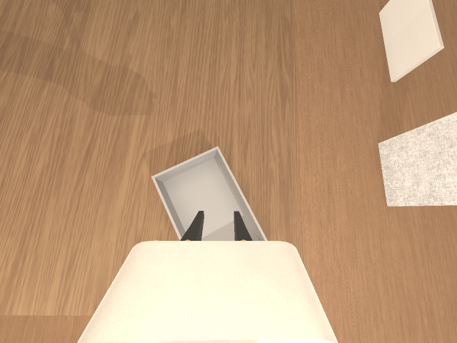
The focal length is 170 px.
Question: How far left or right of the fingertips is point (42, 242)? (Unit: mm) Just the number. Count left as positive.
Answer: 350

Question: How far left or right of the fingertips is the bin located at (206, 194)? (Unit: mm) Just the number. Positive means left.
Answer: 36

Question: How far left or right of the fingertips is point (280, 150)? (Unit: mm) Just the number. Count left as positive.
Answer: -140

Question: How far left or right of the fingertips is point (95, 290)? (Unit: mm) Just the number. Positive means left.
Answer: 242

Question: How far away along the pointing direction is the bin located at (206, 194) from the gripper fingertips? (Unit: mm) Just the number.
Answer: 192

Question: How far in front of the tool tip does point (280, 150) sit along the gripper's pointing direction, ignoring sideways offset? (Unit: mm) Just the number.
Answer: 270

